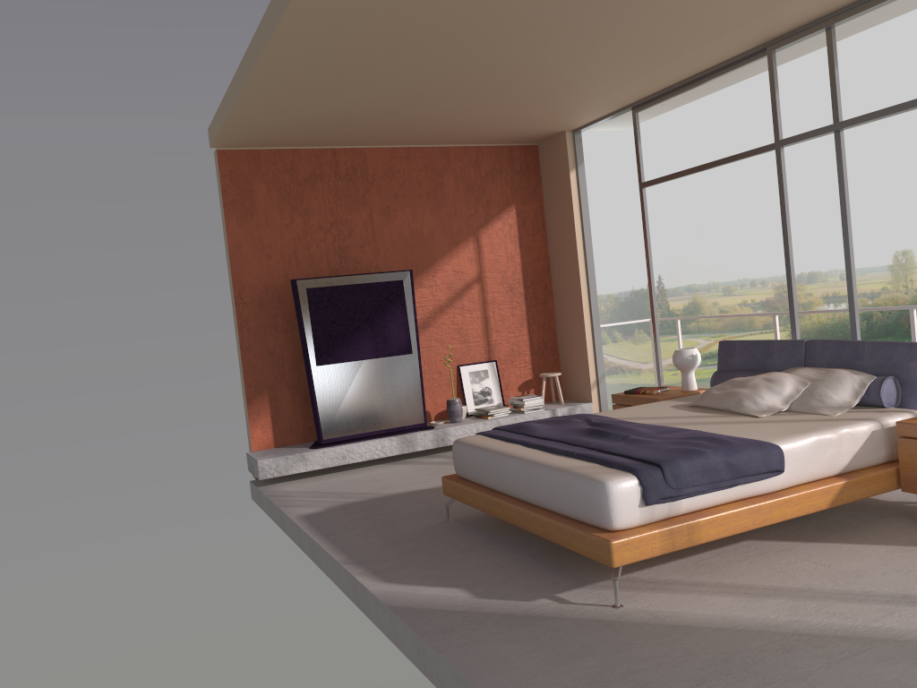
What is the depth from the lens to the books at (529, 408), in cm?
836.7
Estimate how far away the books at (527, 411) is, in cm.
838.8
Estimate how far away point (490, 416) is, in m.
8.232
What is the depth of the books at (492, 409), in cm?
824.6
